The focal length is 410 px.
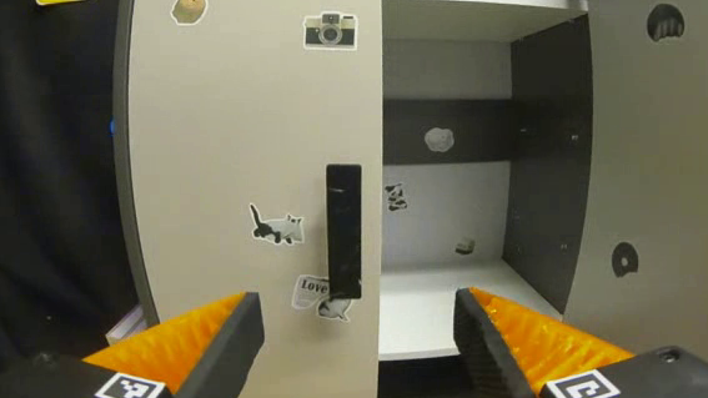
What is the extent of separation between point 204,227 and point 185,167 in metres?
0.07

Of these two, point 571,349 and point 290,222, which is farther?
point 290,222

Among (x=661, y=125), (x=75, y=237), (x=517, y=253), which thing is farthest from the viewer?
(x=75, y=237)

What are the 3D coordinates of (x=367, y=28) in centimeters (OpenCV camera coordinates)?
(1.3, -17.7, 33.5)

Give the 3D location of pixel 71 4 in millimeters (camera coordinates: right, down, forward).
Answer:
(-652, -450, 633)

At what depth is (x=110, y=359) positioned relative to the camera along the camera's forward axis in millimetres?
95

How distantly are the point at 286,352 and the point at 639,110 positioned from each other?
18.70 inches

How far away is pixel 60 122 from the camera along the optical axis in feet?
2.35

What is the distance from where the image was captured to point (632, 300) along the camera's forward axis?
31.7cm

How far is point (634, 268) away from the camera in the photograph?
316mm

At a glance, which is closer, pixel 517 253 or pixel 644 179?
pixel 644 179

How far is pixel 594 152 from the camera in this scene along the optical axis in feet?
1.28

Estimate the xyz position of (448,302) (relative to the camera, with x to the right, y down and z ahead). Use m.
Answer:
(0.145, 0.190, 0.599)

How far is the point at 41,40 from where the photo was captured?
63.9 centimetres

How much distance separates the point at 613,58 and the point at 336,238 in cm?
34.3

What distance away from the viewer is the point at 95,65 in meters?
0.70

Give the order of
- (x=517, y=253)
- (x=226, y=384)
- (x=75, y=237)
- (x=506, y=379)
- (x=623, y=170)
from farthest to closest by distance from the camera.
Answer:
(x=75, y=237) → (x=517, y=253) → (x=623, y=170) → (x=226, y=384) → (x=506, y=379)

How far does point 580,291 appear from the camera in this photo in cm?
42.8

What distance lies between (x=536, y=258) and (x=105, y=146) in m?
0.89

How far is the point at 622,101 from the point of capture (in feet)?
1.06

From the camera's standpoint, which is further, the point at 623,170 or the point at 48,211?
the point at 48,211

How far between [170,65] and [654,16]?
0.46 metres

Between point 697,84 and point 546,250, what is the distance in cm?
38.6
